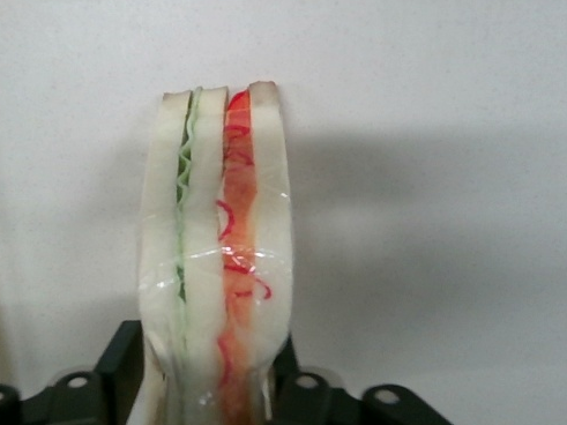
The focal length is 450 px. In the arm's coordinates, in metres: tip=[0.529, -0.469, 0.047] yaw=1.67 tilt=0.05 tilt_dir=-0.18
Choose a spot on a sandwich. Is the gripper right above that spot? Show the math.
Sandwich: pixel (214, 262)
Going straight down, the gripper lands at: (206, 342)
Gap right in the picture: about 0.005 m
Gap up in the picture: about 0.041 m
Picture right, in the arm's axes = (cos(yaw), sin(yaw)) = (cos(1.67), sin(1.67)) = (-0.099, 0.995)
Picture up, in the arm's axes = (-sin(yaw), cos(yaw)) = (-0.995, -0.099)
Move = gap right * picture right + gap up * picture up = 0.005 * (-0.099, 0.995) + 0.041 * (-0.995, -0.099) = (-0.041, 0.001) m
New position = tip + move = (0.529, -0.469) + (-0.041, 0.001) = (0.488, -0.468) m
Distance to move = sqrt((-0.041)^2 + 0.001^2) = 0.041 m
Lined up (within 0.02 m)? 0.041 >= 0.02, so no
